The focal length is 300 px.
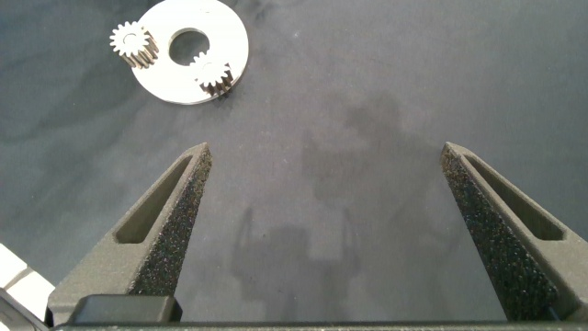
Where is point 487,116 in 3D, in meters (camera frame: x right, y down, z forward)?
(0.224, -0.058, 0.350)

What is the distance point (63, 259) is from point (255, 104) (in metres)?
0.261

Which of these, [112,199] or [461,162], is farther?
[112,199]

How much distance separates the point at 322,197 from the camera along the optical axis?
32.8 centimetres

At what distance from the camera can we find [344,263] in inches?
12.41

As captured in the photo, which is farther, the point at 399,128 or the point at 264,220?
the point at 399,128

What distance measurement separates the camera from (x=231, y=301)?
0.305 meters

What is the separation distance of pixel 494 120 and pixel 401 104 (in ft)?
0.370

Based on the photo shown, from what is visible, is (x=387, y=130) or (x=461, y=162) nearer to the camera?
(x=461, y=162)

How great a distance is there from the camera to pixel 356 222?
323mm

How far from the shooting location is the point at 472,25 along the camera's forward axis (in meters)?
0.373

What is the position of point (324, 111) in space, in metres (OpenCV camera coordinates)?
(0.031, -0.063, 0.346)

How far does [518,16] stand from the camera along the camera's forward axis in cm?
37.7

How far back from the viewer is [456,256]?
12.57 inches

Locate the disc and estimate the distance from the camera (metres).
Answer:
(230, 37), 0.352 metres

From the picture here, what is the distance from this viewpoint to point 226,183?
0.328 m

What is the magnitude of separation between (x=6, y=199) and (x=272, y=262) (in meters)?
0.293

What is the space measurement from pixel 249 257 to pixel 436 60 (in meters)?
0.319
